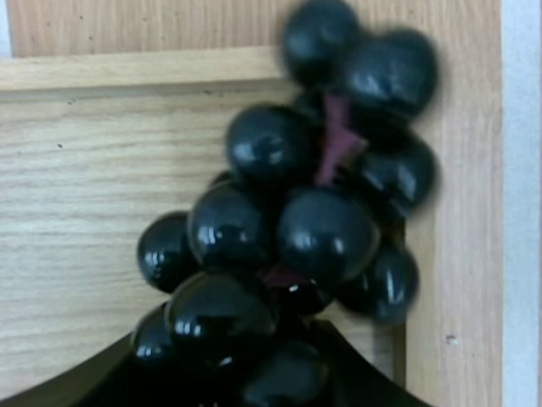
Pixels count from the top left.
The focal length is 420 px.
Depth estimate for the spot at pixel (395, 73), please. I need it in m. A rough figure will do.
Close to 0.09 m.
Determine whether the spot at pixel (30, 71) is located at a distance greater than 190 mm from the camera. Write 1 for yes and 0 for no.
0
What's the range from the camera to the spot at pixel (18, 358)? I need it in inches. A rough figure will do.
5 in.
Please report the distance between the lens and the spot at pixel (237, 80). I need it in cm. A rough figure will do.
11 cm.
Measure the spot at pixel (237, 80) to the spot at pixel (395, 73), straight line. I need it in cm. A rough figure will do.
4 cm or so.
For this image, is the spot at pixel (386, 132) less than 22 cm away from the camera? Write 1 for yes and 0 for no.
1
